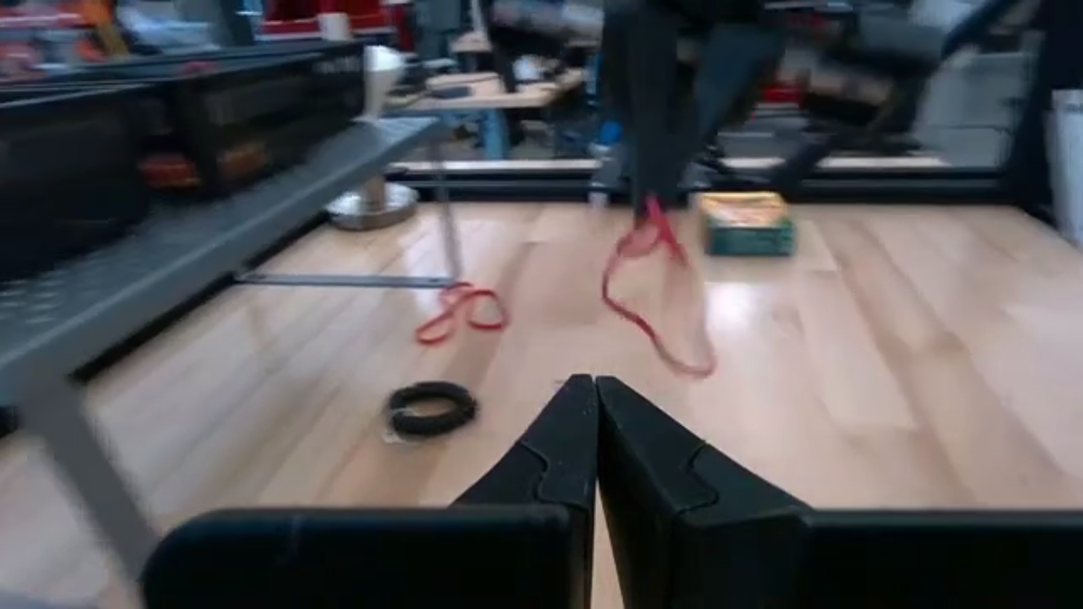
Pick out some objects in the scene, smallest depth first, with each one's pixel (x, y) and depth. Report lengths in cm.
gray metal shelf: [53, 323], 15.5 cm
black plastic bin: [71, 183], 19.4 cm
black ring: [464, 410], 31.1 cm
green yellow box: [757, 224], 47.1 cm
white paper towel holder: [378, 205], 61.3 cm

